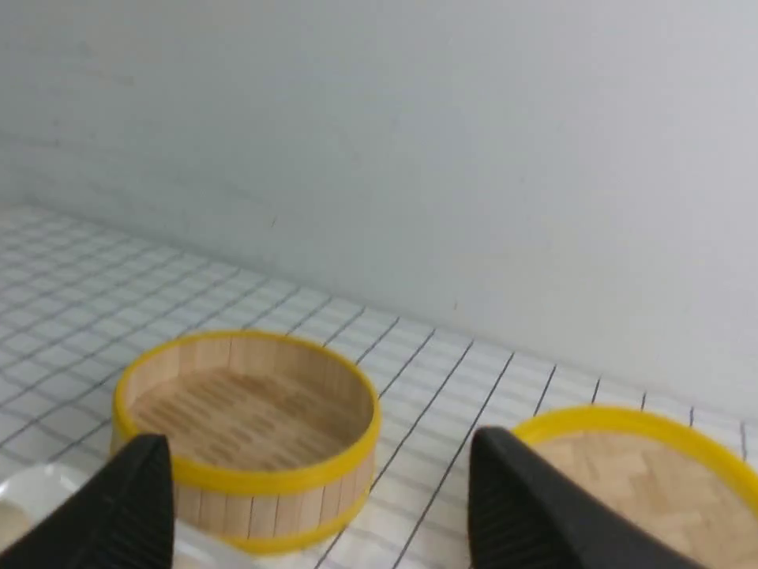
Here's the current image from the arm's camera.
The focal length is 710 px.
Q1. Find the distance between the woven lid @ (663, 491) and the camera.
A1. Approximately 54 cm.

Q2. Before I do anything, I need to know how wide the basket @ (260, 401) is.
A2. Approximately 20 cm.

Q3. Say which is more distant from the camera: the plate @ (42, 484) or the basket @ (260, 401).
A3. The basket.

